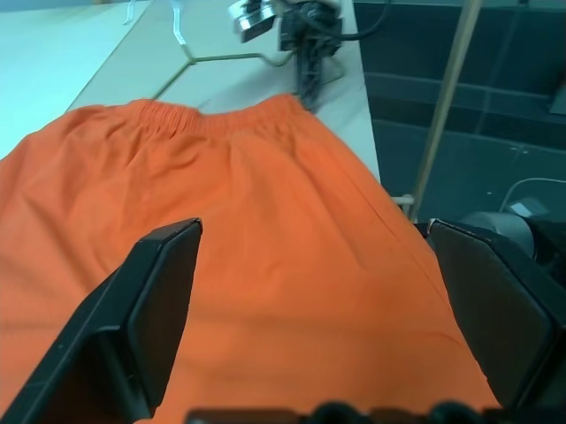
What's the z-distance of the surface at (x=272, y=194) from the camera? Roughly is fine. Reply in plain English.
I'd say 29cm.

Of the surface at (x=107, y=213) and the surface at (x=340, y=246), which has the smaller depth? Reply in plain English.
The surface at (x=340, y=246), it seems.

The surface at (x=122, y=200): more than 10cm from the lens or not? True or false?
true

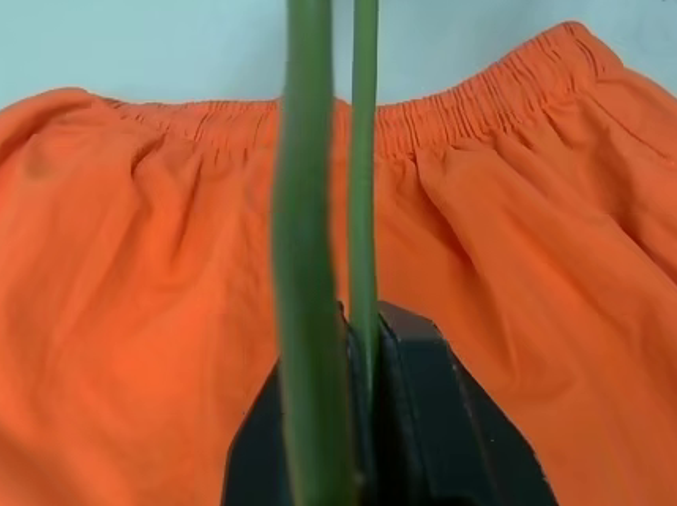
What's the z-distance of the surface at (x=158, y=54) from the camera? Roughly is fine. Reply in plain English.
I'd say 31cm.

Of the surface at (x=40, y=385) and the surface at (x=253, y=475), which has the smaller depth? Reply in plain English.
The surface at (x=253, y=475), it seems.

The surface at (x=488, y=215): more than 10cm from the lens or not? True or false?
true

